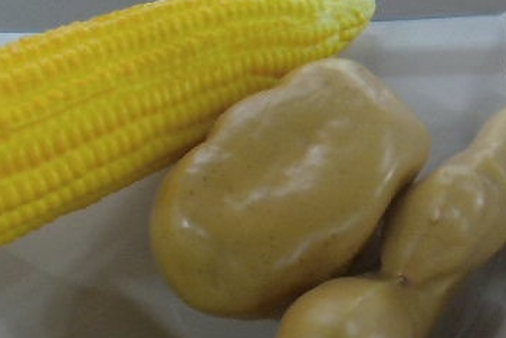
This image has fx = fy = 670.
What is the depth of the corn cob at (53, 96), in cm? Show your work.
Physical size ≈ 4.9 cm
Opposite edges: (33, 34), (88, 202)
Size in pixels = √((88 - 33)² + (202 - 34)²) = 177 px
Distance from the camera = focal length · physical size / size in pixels = 670 · 4.9 / 177 = 18.5 cm
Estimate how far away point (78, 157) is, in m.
0.183
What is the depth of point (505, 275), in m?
0.199
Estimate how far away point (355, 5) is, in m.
0.216
